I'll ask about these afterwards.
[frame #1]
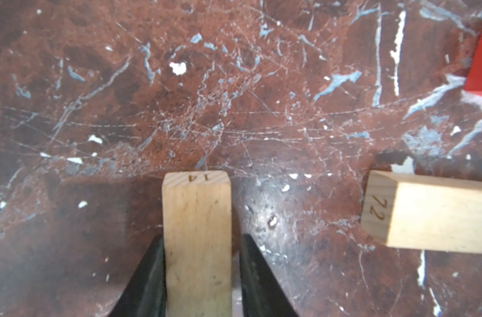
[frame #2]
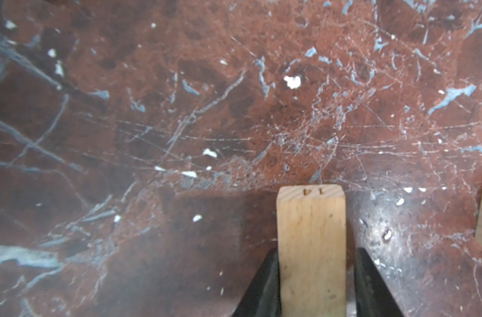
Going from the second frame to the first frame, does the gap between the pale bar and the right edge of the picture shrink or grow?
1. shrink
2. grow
2
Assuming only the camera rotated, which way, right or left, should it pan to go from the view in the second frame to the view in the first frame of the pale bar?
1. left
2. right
2
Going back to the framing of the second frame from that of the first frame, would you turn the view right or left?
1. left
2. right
1
